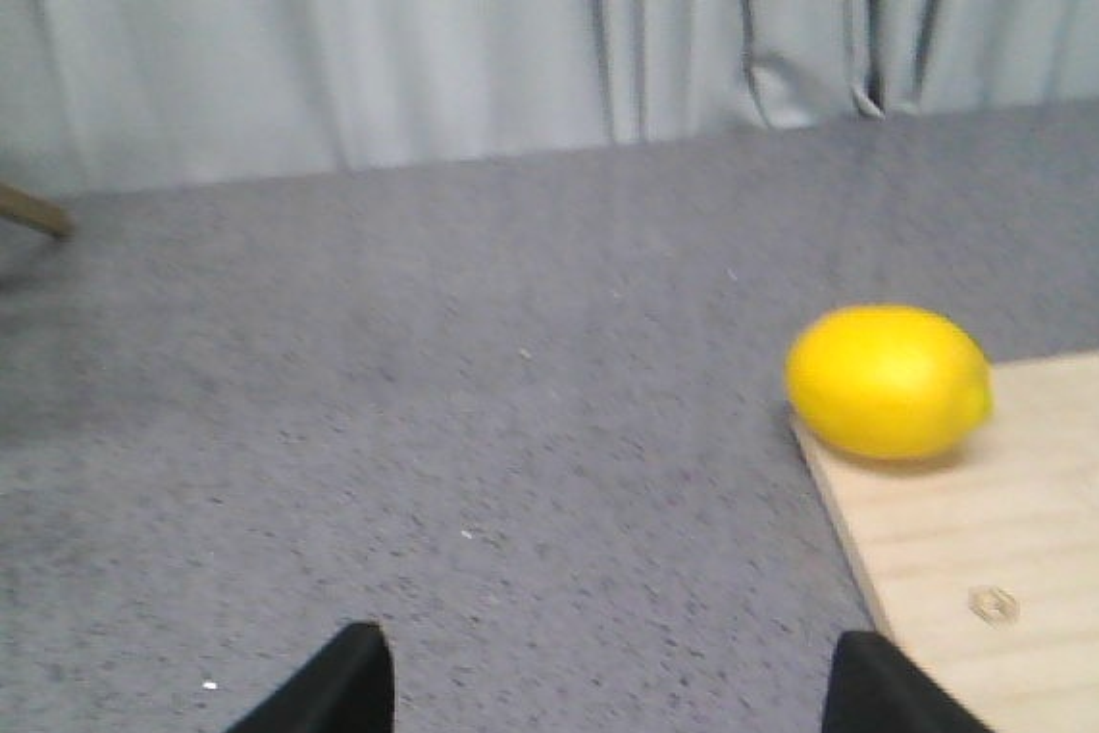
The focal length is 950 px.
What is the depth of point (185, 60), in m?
0.641
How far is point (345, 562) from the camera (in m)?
0.420
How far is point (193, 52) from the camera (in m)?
0.638
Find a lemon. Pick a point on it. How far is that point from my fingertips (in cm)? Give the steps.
Where the fingertips would meet: at (611, 692), depth: about 11.6 cm
Lemon: at (890, 383), depth: about 37.9 cm
Forward = object depth - fingertip depth = 37.9 - 11.6 = 26.3 cm
Right of the fingertips: about 11.0 cm
Down from the fingertips: about -4.9 cm
Total distance = sqrt(forward^2 + right^2 + down^2) = sqrt(26.3^2 + 11.0^2 + (-4.9)^2) = 28.9 cm
